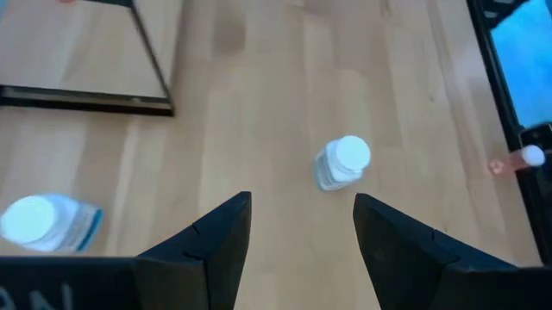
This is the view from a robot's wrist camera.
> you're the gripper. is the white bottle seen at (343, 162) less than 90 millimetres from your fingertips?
nope
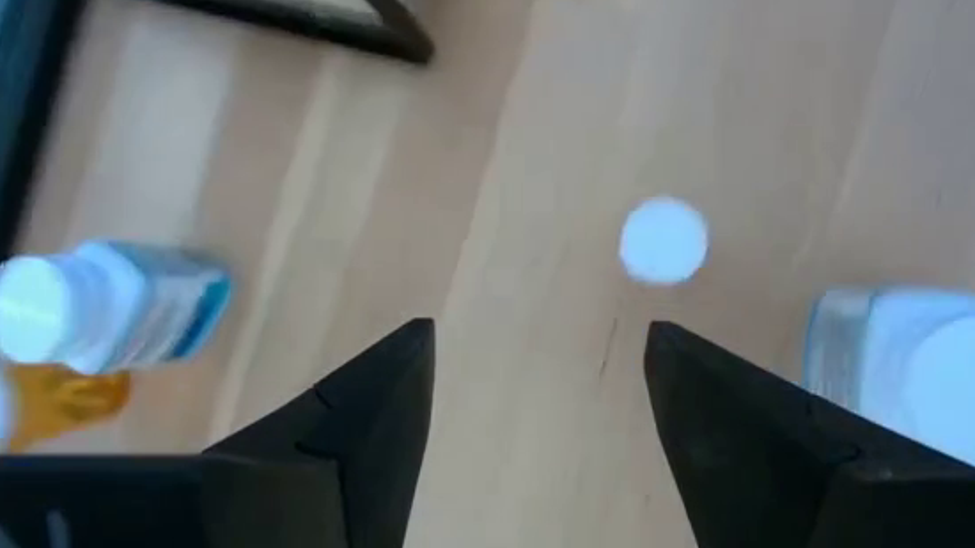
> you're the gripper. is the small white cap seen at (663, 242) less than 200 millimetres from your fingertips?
yep
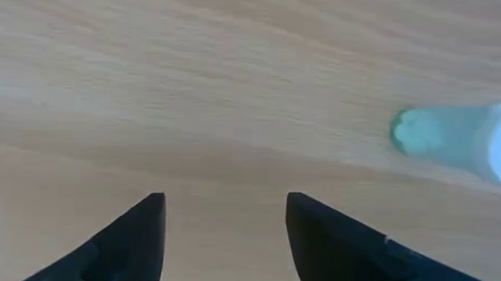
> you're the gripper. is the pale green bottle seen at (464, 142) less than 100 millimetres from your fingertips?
yep
